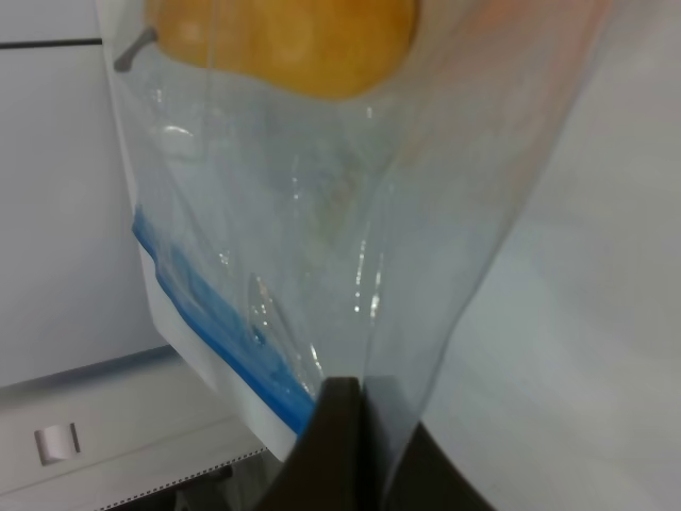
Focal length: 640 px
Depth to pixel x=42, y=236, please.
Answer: 74.7 cm from the camera.
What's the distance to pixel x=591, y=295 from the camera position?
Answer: I'd say 17.2 cm.
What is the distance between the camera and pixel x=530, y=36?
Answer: Pixel x=530, y=36 sits about 18.3 cm away.
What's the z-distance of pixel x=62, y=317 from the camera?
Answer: 78.6 cm or so.
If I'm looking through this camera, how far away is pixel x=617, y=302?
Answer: I'd say 16.5 cm.
